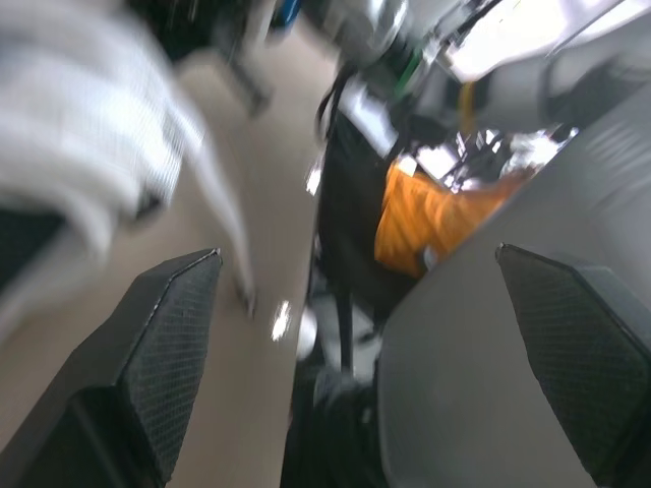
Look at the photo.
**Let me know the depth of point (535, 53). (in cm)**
It's 33.8cm away.

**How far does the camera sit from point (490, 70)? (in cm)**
35.5cm.

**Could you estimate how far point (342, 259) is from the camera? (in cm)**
Somewhere near 90.0cm.

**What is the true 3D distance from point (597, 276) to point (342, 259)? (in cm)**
Straight line: 82.6cm.

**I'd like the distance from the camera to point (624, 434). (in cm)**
It's about 6.3cm away.

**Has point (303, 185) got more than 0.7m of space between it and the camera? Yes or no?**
no

